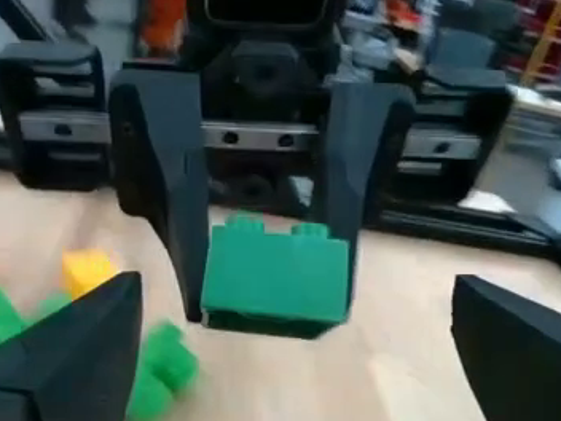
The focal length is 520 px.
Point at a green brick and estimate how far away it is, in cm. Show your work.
Location: (276, 275)
Edges: (206, 270), (346, 272)
Apparent span = sqrt((346 - 206)**2 + (272 - 270)**2) = 140 px
Actual span ~ 3.1 cm
Distance = focal length * actual span / apparent span = 520 * 3.1 / 140 = 11.5 cm
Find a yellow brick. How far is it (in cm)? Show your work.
Location: (88, 270)
Edges: (64, 281), (105, 254)
Apparent span = sqrt((105 - 64)**2 + (281 - 254)**2) = 49 px
Actual span ~ 3.7 cm
Distance = focal length * actual span / apparent span = 520 * 3.7 / 49 = 39.3 cm
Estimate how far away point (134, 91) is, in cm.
16.0
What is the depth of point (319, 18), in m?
0.19
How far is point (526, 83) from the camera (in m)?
2.24
